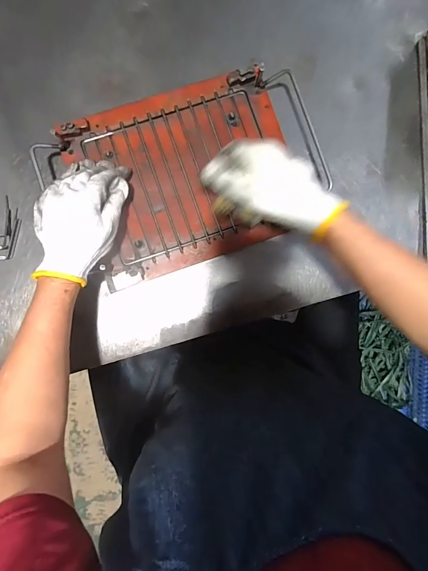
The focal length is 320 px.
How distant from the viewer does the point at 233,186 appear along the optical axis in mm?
328

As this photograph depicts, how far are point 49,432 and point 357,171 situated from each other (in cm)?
51.2

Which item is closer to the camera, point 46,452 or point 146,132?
point 46,452

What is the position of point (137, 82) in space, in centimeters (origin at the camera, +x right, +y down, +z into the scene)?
(-11.3, -29.9, 46.4)

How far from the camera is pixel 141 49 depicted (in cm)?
46.5

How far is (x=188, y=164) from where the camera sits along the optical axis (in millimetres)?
442

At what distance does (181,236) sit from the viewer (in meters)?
0.439

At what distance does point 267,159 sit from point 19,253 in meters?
0.354

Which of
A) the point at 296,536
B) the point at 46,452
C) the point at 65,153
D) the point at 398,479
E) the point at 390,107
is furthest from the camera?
the point at 390,107

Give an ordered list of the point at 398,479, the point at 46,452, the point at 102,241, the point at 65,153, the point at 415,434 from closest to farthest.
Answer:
1. the point at 398,479
2. the point at 415,434
3. the point at 46,452
4. the point at 102,241
5. the point at 65,153

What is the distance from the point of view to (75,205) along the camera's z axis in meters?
0.361

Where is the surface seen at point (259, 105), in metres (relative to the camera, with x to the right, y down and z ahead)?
(0.064, -0.255, 0.447)

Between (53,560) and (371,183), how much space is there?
54.4 centimetres

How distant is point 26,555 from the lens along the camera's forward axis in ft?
0.684

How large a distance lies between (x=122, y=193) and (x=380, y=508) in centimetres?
39.6

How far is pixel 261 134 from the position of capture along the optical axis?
0.446 meters

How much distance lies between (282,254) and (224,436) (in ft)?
0.906

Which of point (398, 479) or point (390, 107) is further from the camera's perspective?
point (390, 107)

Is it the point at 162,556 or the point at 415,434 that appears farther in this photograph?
the point at 415,434

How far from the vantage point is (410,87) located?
0.477 m

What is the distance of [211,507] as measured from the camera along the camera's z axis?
0.688ft

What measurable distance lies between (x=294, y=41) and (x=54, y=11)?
1.173ft

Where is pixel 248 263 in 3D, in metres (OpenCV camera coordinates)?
(0.049, -0.032, 0.454)
